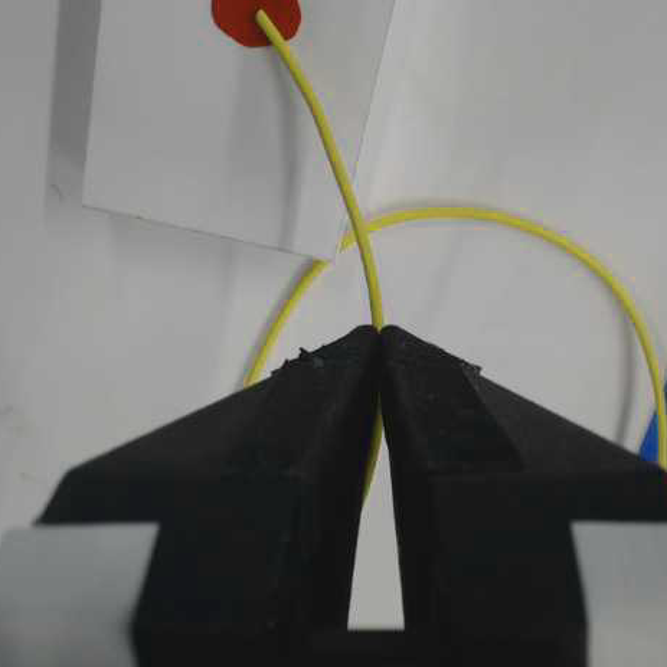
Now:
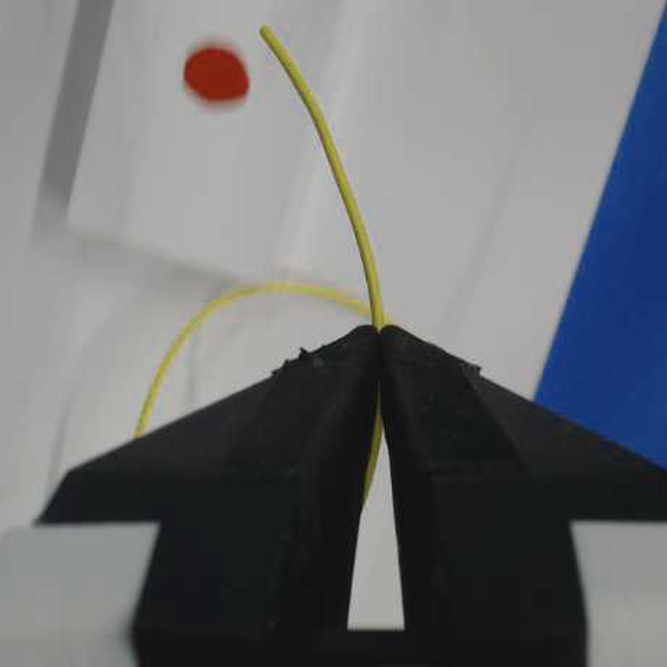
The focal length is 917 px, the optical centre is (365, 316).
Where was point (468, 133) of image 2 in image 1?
[593, 47]
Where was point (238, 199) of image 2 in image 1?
[296, 164]
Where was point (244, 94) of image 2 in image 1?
[293, 32]
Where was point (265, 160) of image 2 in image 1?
[328, 111]
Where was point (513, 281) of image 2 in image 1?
[651, 233]
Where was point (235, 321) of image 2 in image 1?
[303, 301]
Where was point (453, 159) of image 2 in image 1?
[572, 83]
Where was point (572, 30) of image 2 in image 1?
out of view
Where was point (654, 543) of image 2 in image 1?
on the gripper
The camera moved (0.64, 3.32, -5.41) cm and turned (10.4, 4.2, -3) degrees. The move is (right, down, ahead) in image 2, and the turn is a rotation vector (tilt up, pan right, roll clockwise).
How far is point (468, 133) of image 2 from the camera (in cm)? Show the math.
Match in image 1: (593, 47)
Lens distortion: small
With the camera's turn undone = (593, 47) rotated by (-10.4, -4.2, 3) degrees = (525, 233)
Disparity in y = 233 - 133 = 100 px
Pixels from centre = 233 - 316 = -83 px
Depth = (focal length * move down - pixels from centre * move ahead) / disparity = (917 * 3.32 - (-83) * (-5.41)) / 100 = (3044.44 - 449.03) / 100 = 2595.41 / 100 = 26.0 cm
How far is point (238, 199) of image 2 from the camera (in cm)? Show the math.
Match in image 1: (296, 164)
Lens distortion: small
With the camera's turn undone = (296, 164) rotated by (-10.4, -4.2, 3) degrees = (233, 326)
Disparity in y = 326 - 199 = 127 px
Pixels from centre = 326 - 316 = 10 px
Depth = (focal length * move down - pixels from centre * move ahead) / disparity = (917 * 3.32 - 10 * (-5.41)) / 127 = (3044.44 - (-54.1)) / 127 = 3098.54 / 127 = 24.4 cm
